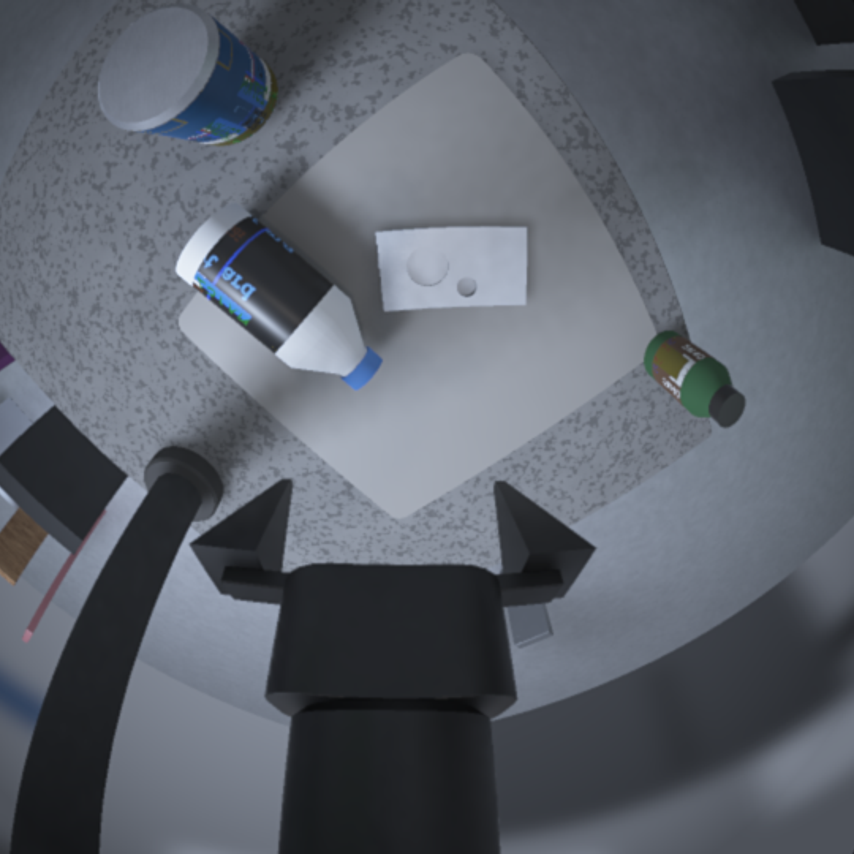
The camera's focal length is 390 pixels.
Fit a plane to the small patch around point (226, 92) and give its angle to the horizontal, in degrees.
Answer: roughly 90°
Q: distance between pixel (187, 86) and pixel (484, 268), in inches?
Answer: roughly 8.6 inches
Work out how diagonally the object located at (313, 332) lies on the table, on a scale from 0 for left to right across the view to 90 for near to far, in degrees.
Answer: roughly 47°
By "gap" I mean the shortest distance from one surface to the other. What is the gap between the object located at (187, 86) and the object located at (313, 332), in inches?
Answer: roughly 1.9 inches
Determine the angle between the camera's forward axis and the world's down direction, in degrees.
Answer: roughly 33°
